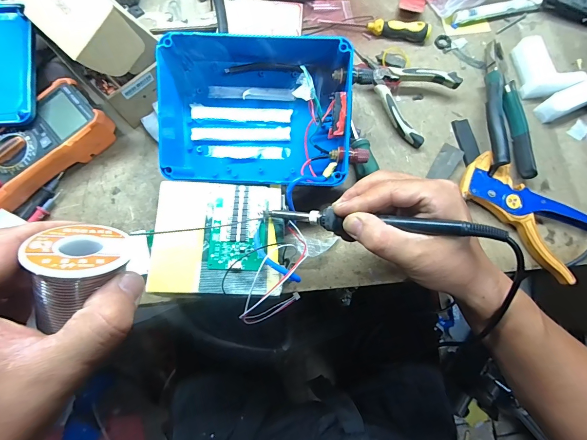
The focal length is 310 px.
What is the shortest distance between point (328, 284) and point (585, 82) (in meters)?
0.422

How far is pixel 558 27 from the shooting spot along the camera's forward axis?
0.459 m

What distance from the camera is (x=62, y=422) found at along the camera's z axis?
901 millimetres

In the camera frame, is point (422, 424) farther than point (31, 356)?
Yes

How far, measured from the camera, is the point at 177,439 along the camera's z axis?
472 millimetres

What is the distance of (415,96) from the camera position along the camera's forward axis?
0.433 meters

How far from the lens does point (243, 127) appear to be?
388mm

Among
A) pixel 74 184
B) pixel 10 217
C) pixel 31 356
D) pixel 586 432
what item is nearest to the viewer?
pixel 31 356

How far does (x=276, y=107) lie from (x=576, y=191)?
0.391 m

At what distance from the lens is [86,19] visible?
29.5 centimetres

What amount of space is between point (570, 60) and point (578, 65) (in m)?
0.013

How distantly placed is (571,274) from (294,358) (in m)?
0.829

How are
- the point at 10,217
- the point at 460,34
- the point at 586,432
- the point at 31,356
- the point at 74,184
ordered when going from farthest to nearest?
the point at 460,34
the point at 74,184
the point at 10,217
the point at 586,432
the point at 31,356

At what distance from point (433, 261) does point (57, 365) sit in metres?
0.250

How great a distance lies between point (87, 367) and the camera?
0.157 meters

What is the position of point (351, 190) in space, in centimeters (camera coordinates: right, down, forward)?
(5.4, -2.7, 29.2)

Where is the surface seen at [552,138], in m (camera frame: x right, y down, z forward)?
(0.344, -0.108, 0.418)

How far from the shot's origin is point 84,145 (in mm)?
376

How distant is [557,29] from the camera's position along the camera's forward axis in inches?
18.10

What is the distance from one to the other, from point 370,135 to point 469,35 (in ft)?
0.741

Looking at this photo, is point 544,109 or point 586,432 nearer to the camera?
point 586,432

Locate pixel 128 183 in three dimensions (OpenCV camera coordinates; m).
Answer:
(-0.209, -0.047, 0.398)

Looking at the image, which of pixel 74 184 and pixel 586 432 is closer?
pixel 586 432
